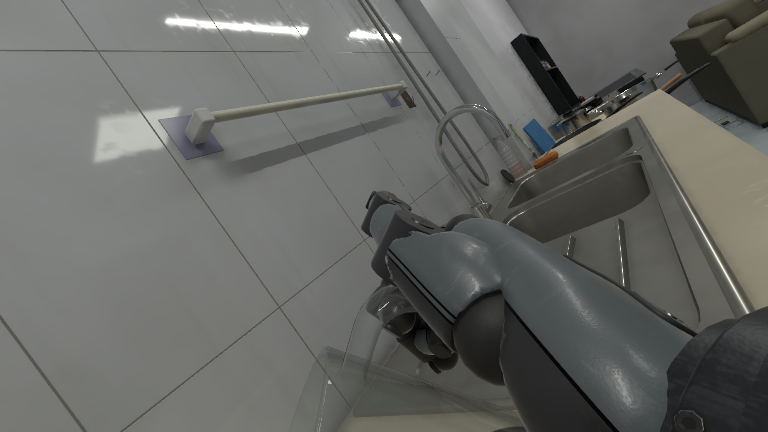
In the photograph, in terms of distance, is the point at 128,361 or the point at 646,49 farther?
the point at 646,49

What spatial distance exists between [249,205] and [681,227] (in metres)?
0.645

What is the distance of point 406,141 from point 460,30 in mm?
1447

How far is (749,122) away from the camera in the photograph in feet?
8.115

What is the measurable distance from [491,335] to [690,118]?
1037 mm

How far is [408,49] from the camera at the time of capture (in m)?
1.366

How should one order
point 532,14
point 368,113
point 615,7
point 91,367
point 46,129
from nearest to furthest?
point 91,367 < point 46,129 < point 368,113 < point 615,7 < point 532,14

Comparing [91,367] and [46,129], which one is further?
[46,129]

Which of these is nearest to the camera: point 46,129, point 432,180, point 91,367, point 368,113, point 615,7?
point 91,367

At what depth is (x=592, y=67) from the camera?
403.1 centimetres

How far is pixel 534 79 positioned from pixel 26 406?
11.461 feet

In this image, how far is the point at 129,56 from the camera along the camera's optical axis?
55.1cm

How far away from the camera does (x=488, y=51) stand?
232.0 cm

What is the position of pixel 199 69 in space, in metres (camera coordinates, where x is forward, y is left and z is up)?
(0.632, 0.357, 0.283)

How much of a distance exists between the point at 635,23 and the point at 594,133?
3.589 meters

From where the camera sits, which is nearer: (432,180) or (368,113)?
(368,113)

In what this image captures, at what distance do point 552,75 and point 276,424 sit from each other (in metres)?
4.292

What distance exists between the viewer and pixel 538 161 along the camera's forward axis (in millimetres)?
1370

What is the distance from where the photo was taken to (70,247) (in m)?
0.397

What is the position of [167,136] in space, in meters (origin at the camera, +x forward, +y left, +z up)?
(0.534, 0.354, 0.130)

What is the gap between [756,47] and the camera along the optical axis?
2.124 metres

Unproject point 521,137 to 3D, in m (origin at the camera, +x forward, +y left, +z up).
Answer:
(1.535, -0.645, 0.368)

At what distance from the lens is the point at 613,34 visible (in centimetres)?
381.6
